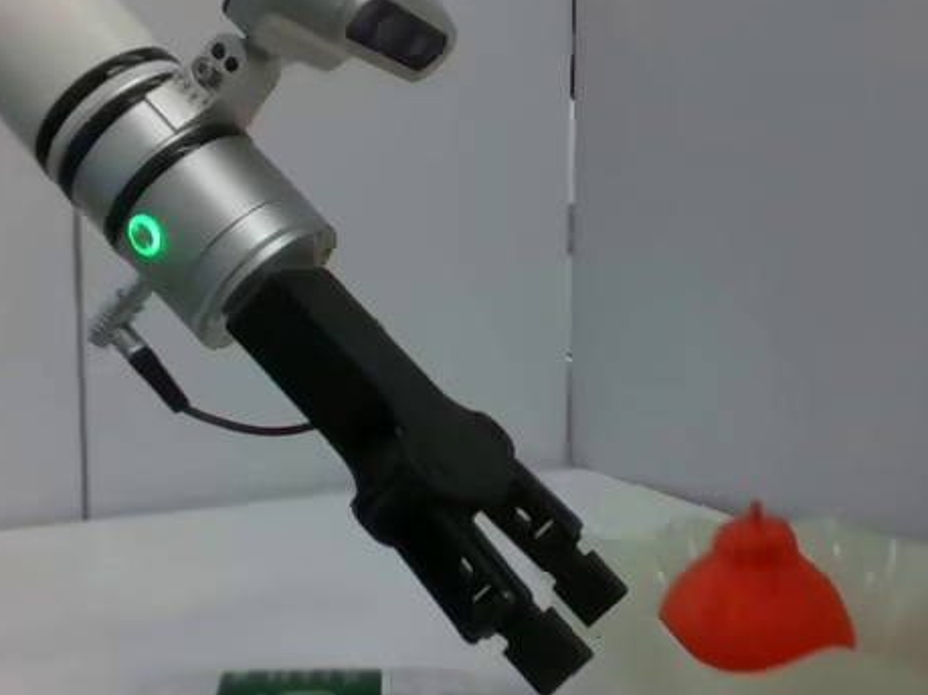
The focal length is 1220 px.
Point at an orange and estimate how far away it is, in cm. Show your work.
Position in the image: (759, 599)
Edge pixels: (692, 656), (814, 565)
Span in the image = √((814 − 692)² + (656 − 565)²) = 152 px
Real span ≈ 6.8 cm
Depth = focal length × real span ÷ span in the image = 1220 × 6.8 ÷ 152 = 54.6 cm
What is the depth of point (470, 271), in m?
1.005
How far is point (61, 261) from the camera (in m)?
0.856
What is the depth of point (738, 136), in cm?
87.6
